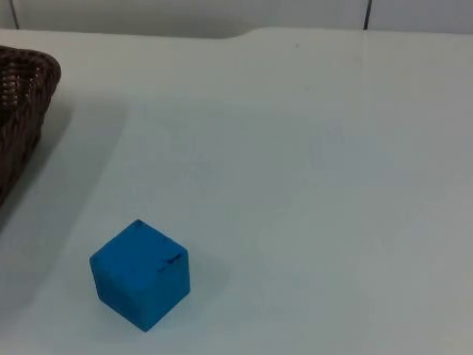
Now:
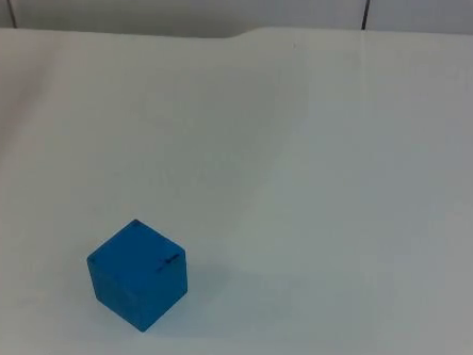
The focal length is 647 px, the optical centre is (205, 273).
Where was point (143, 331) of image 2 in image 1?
[145, 330]
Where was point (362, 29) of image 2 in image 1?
[364, 29]
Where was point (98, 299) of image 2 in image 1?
[101, 298]
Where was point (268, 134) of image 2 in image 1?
[270, 134]
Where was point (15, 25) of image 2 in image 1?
[17, 26]
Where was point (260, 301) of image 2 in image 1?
[262, 300]
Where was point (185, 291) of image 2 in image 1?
[188, 291]
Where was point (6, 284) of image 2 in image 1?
[9, 284]
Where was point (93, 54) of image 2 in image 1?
[95, 55]
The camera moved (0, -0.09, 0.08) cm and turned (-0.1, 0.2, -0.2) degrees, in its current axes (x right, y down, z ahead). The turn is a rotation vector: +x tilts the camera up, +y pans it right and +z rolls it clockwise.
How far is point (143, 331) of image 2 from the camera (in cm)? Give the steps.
Same point in image 1: (145, 330)
Lens distortion: small
With the camera's turn undone = (145, 330) rotated by (0.1, -0.2, 0.2) degrees = (143, 329)
Shift in y = 329 − 331 = -2 px, too small to triangulate
Depth ≈ 46.7 cm
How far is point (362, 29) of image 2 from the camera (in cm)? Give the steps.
Same point in image 1: (364, 29)
Lens distortion: small
With the camera's turn undone = (364, 29) rotated by (0.1, -0.2, 0.2) degrees = (363, 28)
Shift in x = 363 − 362 = 1 px, too small to triangulate
Depth ≈ 72.8 cm
